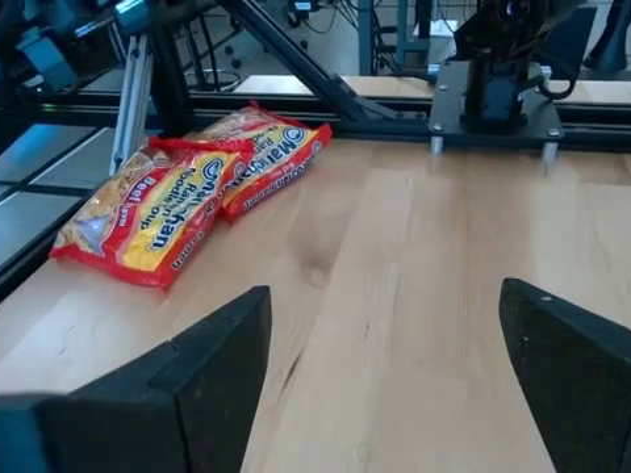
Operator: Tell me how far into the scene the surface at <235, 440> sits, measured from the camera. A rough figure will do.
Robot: That's 8 centimetres.
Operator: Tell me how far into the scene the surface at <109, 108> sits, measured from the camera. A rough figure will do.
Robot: That's 54 centimetres.
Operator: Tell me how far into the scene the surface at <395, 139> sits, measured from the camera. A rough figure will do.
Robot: That's 44 centimetres.
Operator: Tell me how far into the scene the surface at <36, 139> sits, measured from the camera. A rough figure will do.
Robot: That's 245 centimetres.
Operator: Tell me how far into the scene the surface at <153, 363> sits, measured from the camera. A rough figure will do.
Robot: That's 7 centimetres.
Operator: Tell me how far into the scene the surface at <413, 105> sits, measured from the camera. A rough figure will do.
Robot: That's 46 centimetres.
